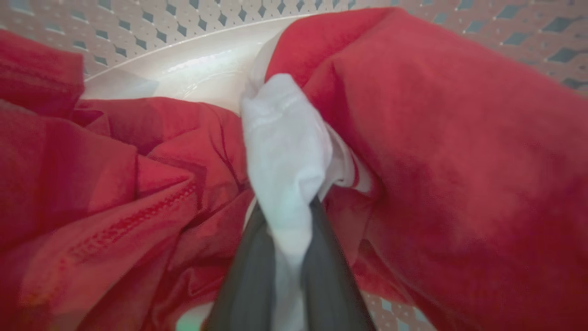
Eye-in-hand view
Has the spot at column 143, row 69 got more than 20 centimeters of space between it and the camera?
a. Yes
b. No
b.
